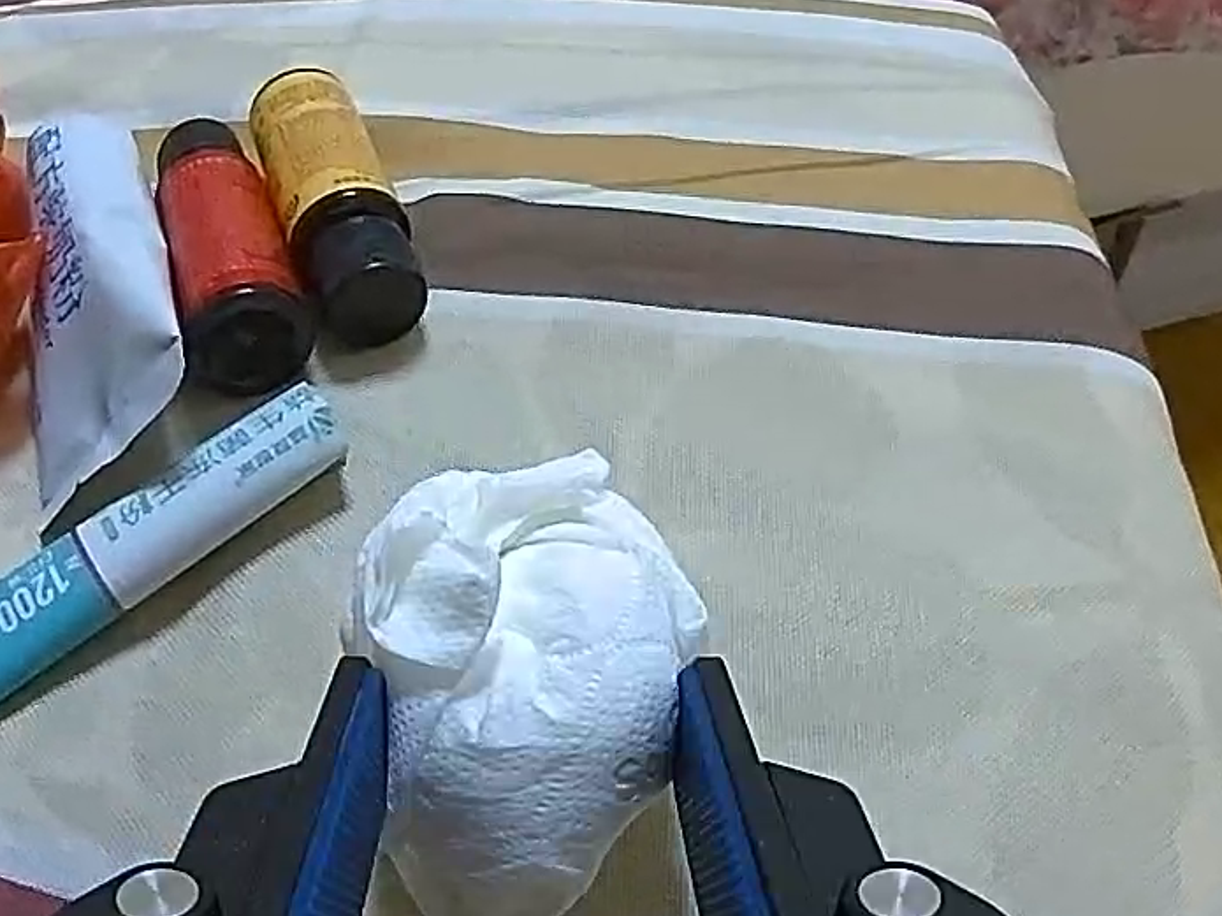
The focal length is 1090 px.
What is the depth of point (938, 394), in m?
0.187
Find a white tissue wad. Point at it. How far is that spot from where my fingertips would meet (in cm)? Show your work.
Where the fingertips would meet: pixel (544, 722), depth ≈ 12.9 cm
White tissue wad: pixel (531, 698), depth ≈ 11.6 cm
Ahead = object depth - fingertip depth = 11.6 - 12.9 = -1.3 cm
Right of the fingertips ≈ -0.2 cm
Down from the fingertips ≈ -0.7 cm
Straight-line distance = √(ahead² + right² + down²) = √((-1.3)² + (-0.2)² + (-0.7)²) = 1.5 cm
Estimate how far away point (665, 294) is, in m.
0.207
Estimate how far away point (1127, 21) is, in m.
0.699
